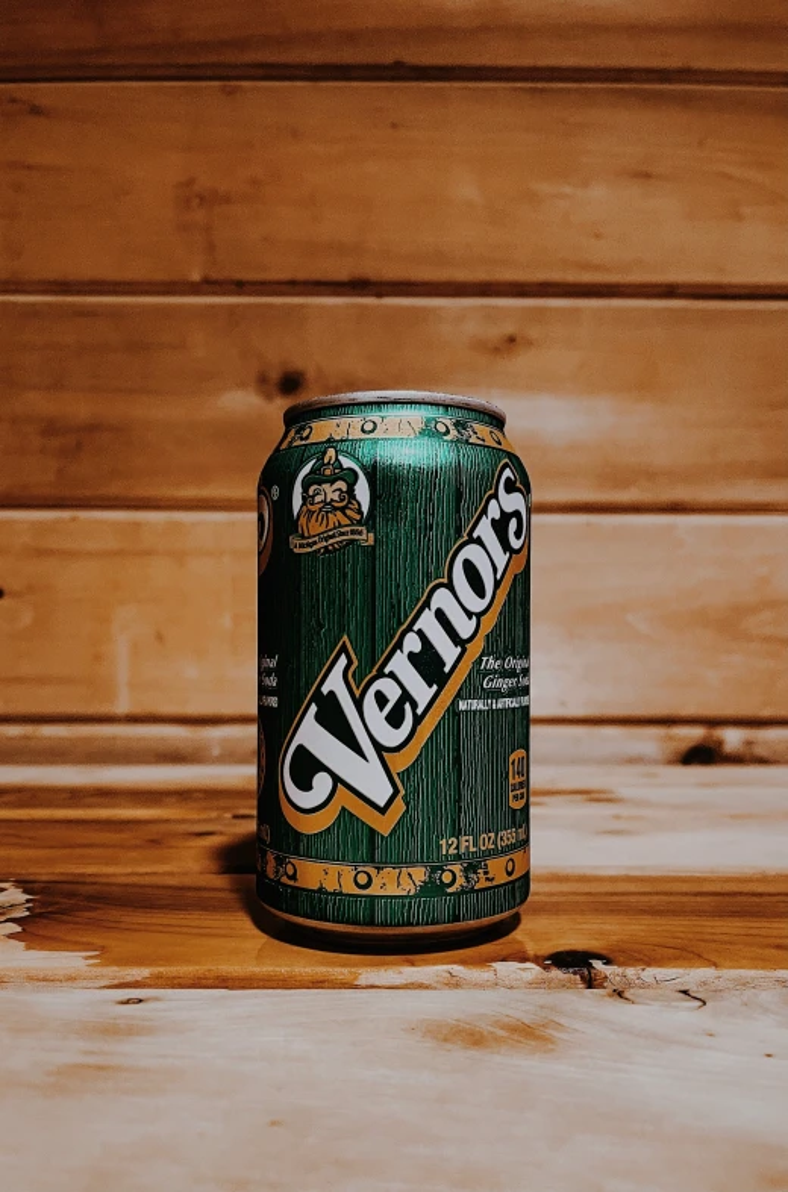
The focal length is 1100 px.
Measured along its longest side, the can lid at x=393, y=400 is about 0.050 metres.
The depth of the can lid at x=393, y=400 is 0.262 metres.
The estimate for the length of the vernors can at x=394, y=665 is 0.127 metres.
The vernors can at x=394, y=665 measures 0.063 metres across.
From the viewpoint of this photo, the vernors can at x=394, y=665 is 0.254 metres away.
